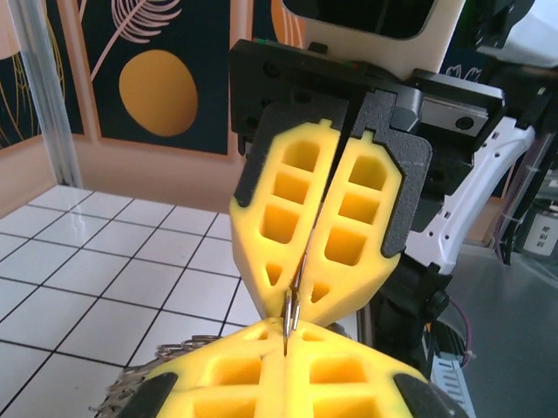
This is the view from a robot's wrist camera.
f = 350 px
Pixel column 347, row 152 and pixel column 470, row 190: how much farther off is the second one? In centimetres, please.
Roughly 28.7cm farther from the camera.
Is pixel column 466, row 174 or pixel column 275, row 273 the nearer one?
It's pixel column 275, row 273.
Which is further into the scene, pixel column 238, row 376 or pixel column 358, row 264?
Pixel column 358, row 264.
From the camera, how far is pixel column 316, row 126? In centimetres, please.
It's roughly 11.3cm from the lens.
